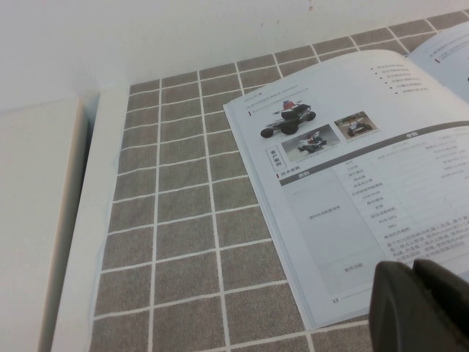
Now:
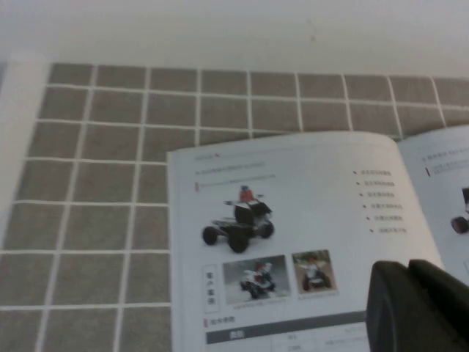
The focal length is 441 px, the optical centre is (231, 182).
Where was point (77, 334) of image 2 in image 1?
[182, 203]
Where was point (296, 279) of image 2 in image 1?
[342, 133]
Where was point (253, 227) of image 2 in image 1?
[299, 118]
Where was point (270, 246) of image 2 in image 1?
[315, 123]
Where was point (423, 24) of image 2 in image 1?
out of view
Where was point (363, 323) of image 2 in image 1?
[407, 139]
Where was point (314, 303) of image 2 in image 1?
[361, 141]
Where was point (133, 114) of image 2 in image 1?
[193, 93]
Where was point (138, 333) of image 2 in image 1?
[227, 192]
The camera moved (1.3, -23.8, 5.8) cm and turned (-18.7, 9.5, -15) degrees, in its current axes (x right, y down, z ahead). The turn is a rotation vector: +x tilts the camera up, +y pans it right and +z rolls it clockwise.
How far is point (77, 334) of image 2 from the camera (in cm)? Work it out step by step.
In image 1: (182, 203)
Lens distortion: small
With the camera's turn undone = (182, 203) rotated by (18.7, -9.5, 15) degrees = (118, 30)
Shift in y = 30 − 334 = -304 px
Pixels from centre = 30 − 182 = -152 px
Depth = (focal length × move down − pixels from centre × move ahead) / shift = (441 × (-23.8) − (-152) × 5.8) / (-304) = (-10495.8 − (-881.6)) / (-304) = -9614.2 / (-304) = 31.6 cm
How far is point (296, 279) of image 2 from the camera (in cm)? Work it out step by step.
In image 1: (342, 133)
Lens distortion: small
With the camera's turn undone = (342, 133) rotated by (18.7, -9.5, 15) degrees = (302, 5)
Shift in y = 5 − 279 = -274 px
Pixels from centre = 5 − 182 = -177 px
Depth = (focal length × move down − pixels from centre × move ahead) / shift = (441 × (-23.8) − (-177) × 5.8) / (-274) = (-10495.8 − (-1026.6)) / (-274) = -9469.2 / (-274) = 34.6 cm
